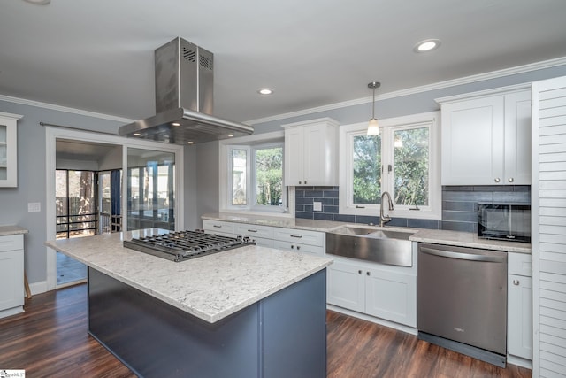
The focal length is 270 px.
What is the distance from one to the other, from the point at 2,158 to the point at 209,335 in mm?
3444

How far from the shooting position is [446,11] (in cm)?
166

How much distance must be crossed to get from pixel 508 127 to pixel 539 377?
5.94ft

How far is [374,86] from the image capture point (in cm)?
285

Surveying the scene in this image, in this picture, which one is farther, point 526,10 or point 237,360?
point 526,10

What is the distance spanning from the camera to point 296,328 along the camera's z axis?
59.5 inches

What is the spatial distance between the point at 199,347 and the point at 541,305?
7.32 ft

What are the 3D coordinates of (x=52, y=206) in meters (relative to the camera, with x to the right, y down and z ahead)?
(-3.00, 0.23, 3.58)

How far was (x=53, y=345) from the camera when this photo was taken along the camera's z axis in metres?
2.33

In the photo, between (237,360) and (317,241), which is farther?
(317,241)

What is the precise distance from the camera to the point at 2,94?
3.12 meters

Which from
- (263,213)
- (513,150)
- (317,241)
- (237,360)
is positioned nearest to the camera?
(237,360)

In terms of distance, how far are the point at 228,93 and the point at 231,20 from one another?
1.39 m

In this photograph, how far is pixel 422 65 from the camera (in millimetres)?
2395

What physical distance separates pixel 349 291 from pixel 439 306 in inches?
31.6

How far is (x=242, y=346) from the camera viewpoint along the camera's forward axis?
1289mm

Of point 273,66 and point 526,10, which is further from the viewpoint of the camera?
point 273,66

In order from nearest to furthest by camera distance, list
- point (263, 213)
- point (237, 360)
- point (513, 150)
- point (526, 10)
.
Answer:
point (237, 360), point (526, 10), point (513, 150), point (263, 213)

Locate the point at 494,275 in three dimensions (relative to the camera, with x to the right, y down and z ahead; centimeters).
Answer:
(159, 65, 206)

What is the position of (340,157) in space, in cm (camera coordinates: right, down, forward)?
(73, -40, 349)

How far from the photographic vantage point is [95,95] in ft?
10.3

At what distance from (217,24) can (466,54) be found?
76.1 inches

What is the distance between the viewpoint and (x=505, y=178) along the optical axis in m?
2.26
